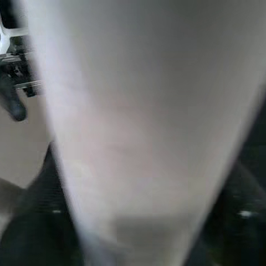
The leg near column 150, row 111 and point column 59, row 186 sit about 3 cm from each other.
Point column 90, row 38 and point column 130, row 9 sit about 1 cm from each other.
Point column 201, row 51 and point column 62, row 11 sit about 3 cm from each other.
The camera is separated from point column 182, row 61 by 5 cm.
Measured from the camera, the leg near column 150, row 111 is 5 cm away.
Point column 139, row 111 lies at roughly 5 cm from the camera.
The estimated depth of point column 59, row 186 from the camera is 6 cm.
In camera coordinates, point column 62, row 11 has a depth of 4 cm.
